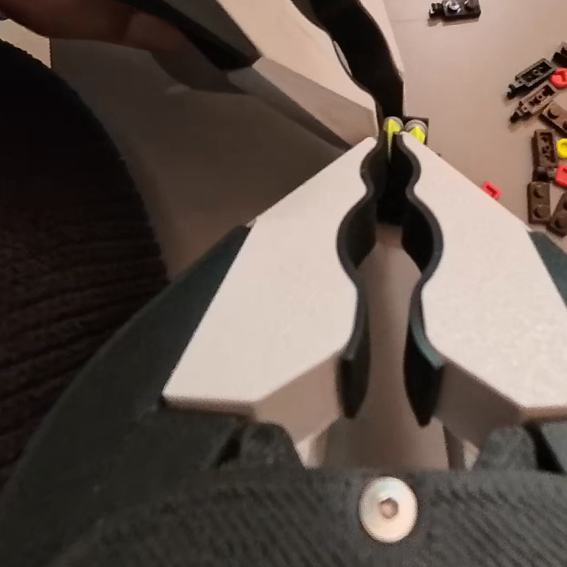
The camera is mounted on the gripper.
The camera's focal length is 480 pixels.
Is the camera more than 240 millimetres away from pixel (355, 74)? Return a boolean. false
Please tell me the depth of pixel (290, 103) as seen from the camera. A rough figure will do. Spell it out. one hundred twenty-two millimetres
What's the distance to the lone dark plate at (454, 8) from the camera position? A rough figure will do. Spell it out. one hundred seventy-one millimetres
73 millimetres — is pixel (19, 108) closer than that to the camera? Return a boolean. false
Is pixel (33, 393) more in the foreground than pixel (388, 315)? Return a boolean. true
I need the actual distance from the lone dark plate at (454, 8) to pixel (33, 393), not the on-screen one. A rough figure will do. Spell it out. one hundred ninety-one millimetres
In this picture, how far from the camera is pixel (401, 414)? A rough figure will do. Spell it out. one hundred eighty-one millimetres
